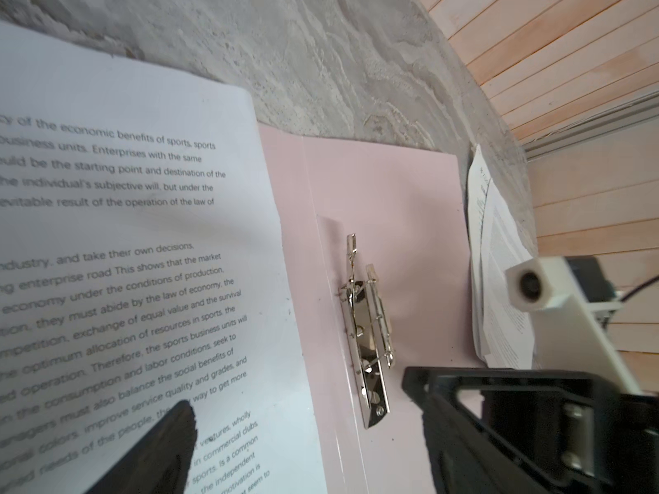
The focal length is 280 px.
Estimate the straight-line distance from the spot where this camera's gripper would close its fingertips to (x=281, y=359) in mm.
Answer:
69

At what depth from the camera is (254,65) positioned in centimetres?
18.0

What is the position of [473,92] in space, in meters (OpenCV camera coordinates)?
(0.244, -0.246, 0.500)

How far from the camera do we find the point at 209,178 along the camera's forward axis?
14.6 cm

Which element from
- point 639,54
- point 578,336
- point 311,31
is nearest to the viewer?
point 578,336

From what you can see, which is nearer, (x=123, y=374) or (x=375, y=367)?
(x=123, y=374)

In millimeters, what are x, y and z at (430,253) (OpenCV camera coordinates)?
(105, 7, 299)

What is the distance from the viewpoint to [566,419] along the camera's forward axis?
0.150 meters

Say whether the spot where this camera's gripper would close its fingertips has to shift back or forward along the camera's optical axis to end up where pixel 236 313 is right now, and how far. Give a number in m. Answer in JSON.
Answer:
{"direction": "forward", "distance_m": 0.051}

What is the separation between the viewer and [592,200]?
2.195 feet

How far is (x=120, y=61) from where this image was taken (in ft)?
0.410

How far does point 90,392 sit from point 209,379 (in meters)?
0.046

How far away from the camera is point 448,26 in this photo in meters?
0.468

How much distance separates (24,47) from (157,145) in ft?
0.175

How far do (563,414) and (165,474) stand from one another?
185 millimetres

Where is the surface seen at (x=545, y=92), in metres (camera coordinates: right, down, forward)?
(0.432, -0.290, 0.601)

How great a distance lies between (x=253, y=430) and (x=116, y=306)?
0.088 m

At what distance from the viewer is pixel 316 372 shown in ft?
0.569

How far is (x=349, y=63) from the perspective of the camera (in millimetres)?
255

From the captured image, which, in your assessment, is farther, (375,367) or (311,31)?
(311,31)

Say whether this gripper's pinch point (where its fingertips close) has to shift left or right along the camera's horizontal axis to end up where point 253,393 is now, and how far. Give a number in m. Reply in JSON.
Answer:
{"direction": "left", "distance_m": 0.033}

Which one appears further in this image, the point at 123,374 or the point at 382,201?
the point at 382,201

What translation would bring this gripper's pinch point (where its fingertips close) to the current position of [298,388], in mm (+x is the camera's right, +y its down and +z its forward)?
(-11, 26, 71)

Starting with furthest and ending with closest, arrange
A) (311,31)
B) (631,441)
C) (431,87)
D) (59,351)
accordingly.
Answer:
(431,87)
(311,31)
(631,441)
(59,351)

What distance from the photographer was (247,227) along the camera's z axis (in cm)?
15.6

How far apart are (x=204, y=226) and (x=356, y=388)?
0.473 feet

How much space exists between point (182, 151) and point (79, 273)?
0.230 ft
